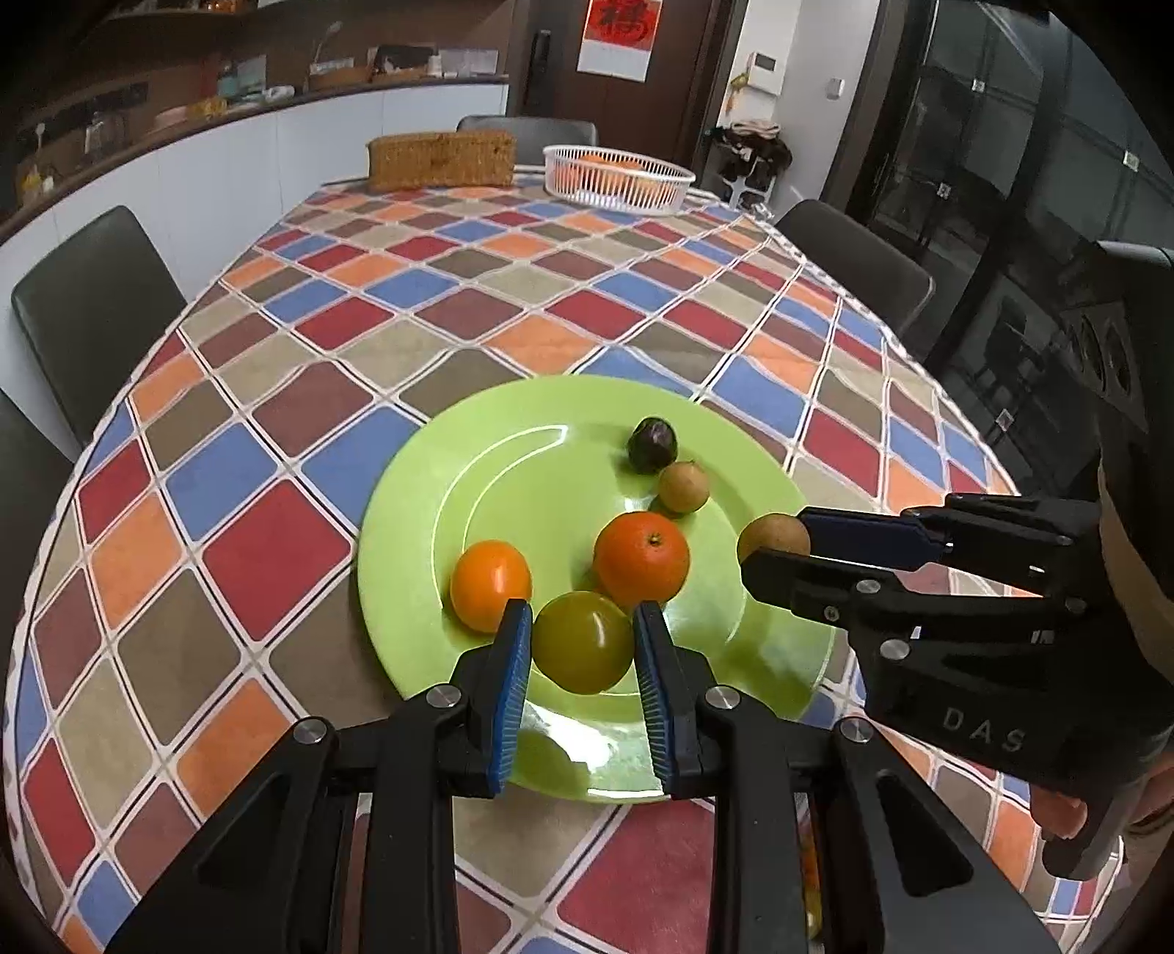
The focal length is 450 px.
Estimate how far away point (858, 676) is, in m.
0.183
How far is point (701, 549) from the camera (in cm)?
21.4
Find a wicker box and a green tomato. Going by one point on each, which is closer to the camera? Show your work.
Wicker box: at (413, 160), depth: about 54.9 cm
Green tomato: at (580, 637), depth: about 11.2 cm
Comparison: 11.2 < 54.9
Closer: green tomato
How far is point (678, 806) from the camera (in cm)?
14.1
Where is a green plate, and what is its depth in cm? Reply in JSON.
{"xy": [527, 465], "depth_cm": 22.8}
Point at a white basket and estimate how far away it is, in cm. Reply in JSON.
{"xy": [658, 187], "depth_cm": 59.1}
